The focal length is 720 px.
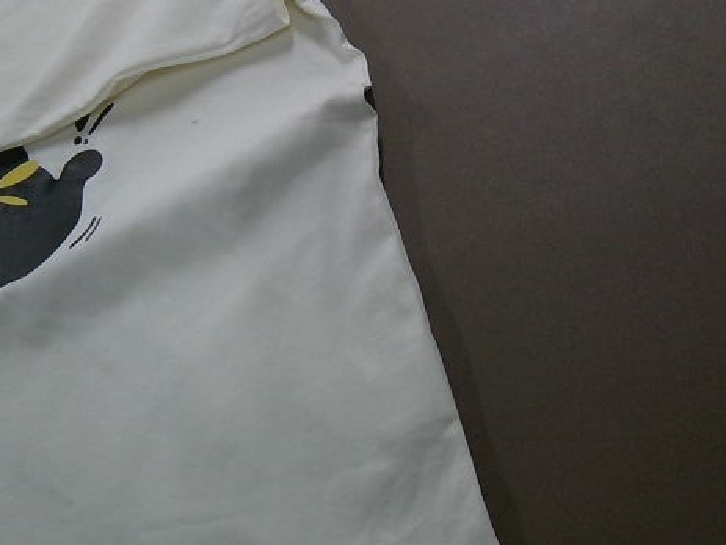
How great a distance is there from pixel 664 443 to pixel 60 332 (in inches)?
11.12

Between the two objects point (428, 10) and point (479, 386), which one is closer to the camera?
point (479, 386)

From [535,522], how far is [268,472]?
4.41 inches

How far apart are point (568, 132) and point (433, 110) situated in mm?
63

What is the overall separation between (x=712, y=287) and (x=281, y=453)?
7.38 inches

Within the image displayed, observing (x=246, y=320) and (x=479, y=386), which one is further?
(x=246, y=320)

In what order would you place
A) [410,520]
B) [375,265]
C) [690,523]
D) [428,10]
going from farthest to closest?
[428,10] > [375,265] > [410,520] > [690,523]

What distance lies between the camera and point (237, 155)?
1.179 ft

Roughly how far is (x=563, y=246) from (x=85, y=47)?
295 mm

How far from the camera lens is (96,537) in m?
0.333

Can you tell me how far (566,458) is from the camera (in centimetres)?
28.2

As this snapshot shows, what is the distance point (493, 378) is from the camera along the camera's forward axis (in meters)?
0.298

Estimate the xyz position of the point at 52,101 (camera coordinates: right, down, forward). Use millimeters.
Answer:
(-178, -98, 409)

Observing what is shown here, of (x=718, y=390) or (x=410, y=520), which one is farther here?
(x=410, y=520)

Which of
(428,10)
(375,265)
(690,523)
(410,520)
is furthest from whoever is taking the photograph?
(428,10)

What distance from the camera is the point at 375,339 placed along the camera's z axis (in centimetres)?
31.5

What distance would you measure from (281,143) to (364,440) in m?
0.149

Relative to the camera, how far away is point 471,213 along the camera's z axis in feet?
1.046

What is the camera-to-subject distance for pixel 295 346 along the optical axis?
32.7cm

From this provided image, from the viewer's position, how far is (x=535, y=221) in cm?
30.8

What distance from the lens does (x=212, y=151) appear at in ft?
1.198

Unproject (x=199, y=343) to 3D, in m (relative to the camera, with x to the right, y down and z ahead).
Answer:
(-0.077, 0.033, 0.342)

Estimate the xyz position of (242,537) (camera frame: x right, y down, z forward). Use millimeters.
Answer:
(-51, 112, 312)
